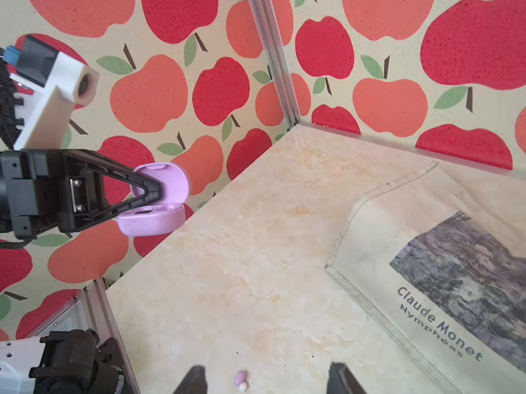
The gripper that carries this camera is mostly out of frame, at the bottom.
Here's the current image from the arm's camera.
**Tell me the distance from the camera to the lilac oval plastic charging case at [160, 217].**
21.9 cm

**So if I just push forward from here, do I pass within 4 cm of the lilac oval plastic charging case at [160, 217]? Write 1 for yes and 0 for no.**
0

